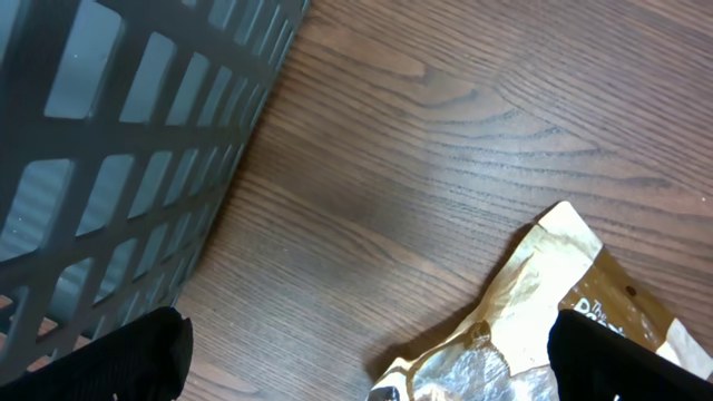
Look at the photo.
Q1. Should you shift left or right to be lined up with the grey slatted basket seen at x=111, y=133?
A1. left

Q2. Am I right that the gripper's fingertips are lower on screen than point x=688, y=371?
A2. no

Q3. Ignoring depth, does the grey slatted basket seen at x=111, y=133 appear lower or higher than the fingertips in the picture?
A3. higher

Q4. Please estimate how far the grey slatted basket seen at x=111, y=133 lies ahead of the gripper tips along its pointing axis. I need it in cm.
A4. roughly 2.3 cm

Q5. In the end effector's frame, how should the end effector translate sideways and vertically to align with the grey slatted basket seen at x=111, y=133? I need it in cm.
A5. 6.5 cm left and 4.7 cm up

